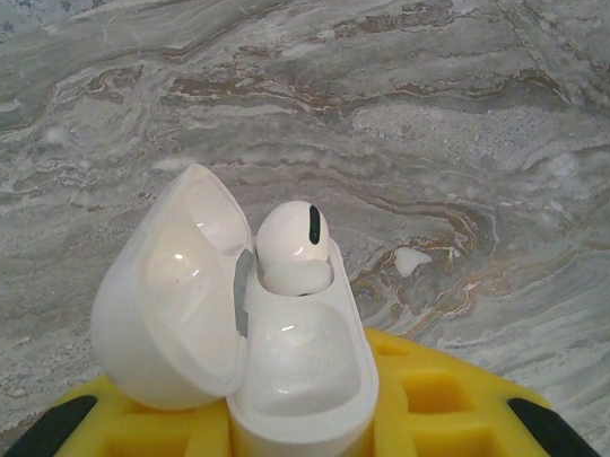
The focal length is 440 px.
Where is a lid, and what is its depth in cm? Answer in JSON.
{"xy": [167, 316], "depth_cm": 5.8}
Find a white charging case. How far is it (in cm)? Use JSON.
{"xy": [190, 333], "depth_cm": 5.9}
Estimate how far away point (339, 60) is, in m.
0.381
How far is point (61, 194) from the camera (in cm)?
31.7
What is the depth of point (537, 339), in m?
0.236
